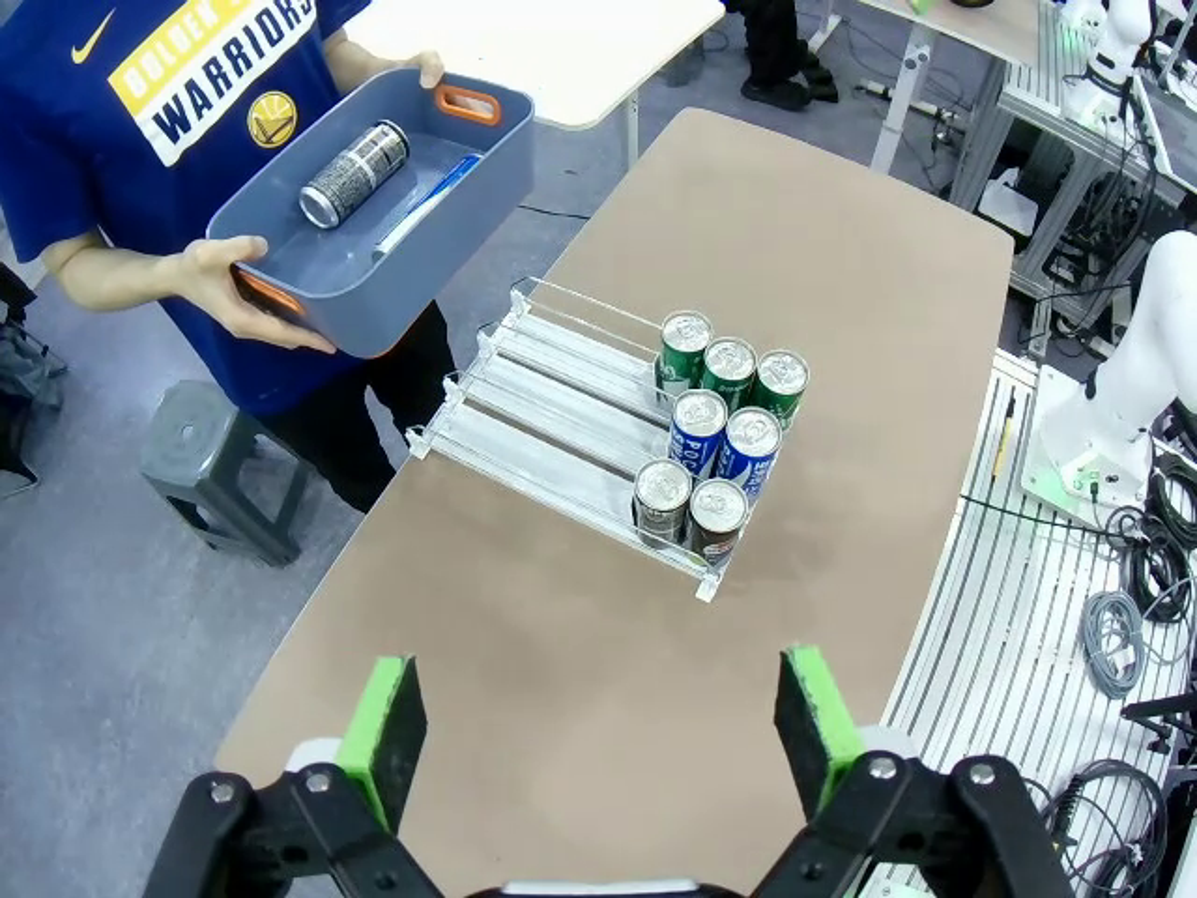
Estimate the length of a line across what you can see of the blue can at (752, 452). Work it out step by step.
True span ≈ 5.1 cm
Edge pixels: (722, 443), (774, 460)
Span in pixels = √((774 − 722)² + (460 − 443)²) = 55 px
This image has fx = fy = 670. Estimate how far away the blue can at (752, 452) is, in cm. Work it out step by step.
Distance = focal length × true span / span in pixels = 670 × 5.1 / 55 = 62.1 cm
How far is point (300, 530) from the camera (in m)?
1.670
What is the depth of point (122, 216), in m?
0.530
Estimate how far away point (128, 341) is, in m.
1.990
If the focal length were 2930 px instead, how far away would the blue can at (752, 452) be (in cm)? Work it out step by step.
Distance = focal length × true span / span in pixels = 2930 × 5.1 / 55 = 271.7 cm
